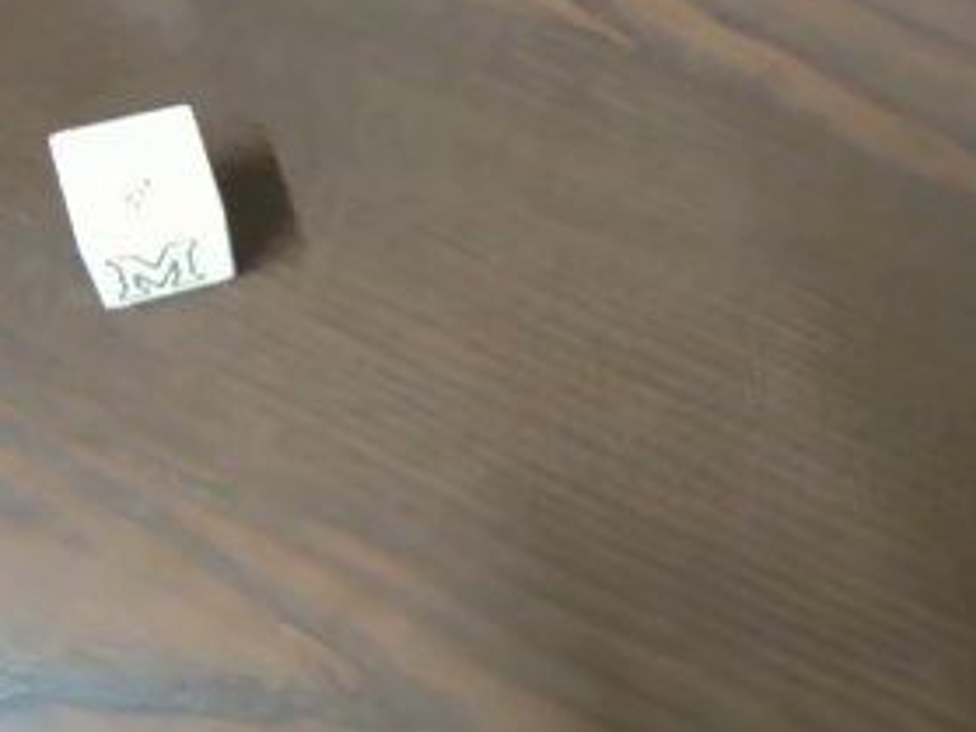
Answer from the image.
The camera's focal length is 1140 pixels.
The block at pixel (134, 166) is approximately 3.0cm in width.
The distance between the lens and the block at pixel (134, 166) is 23.9cm.
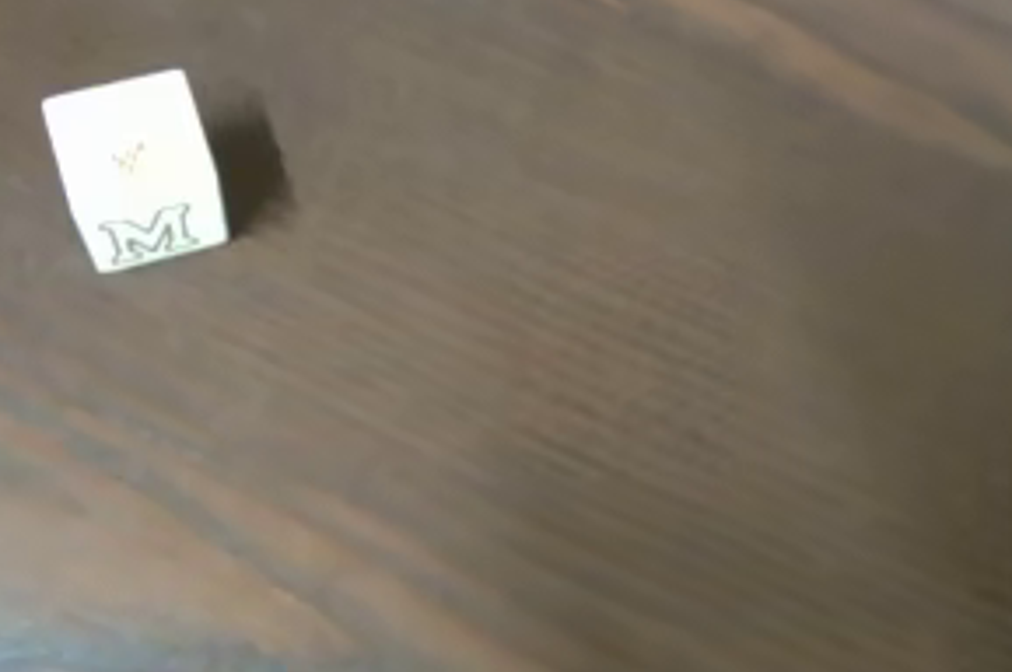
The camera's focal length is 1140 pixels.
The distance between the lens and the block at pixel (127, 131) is 23.9cm.
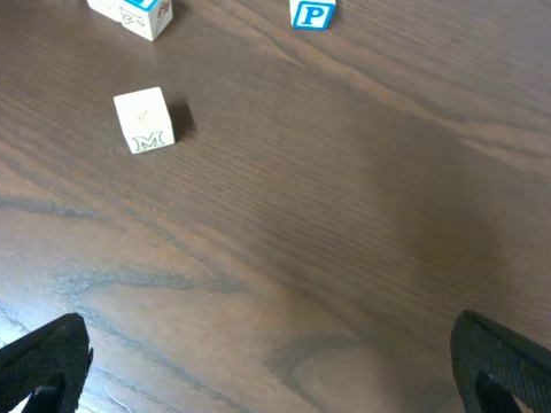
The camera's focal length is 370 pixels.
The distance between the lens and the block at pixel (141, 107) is 23.9cm.
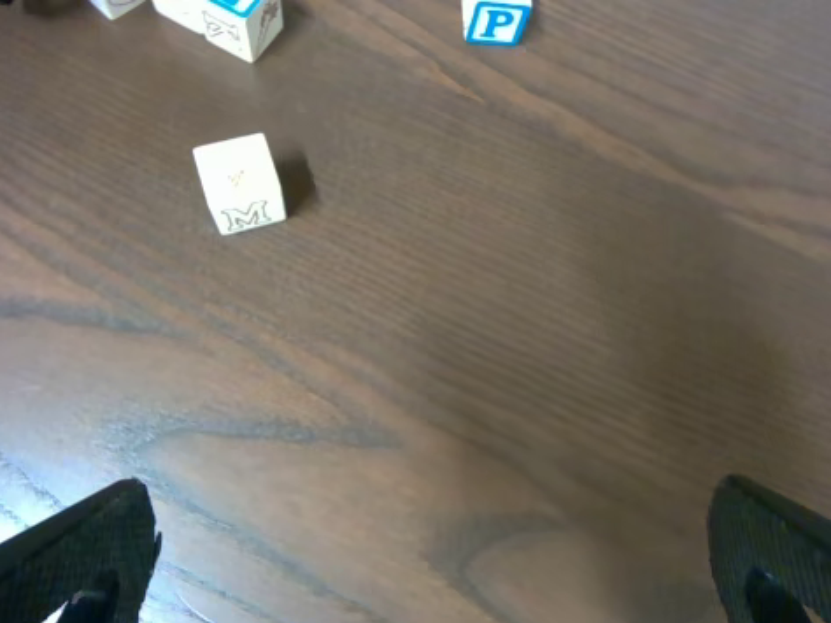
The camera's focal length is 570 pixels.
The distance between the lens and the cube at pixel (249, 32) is 26.9cm.
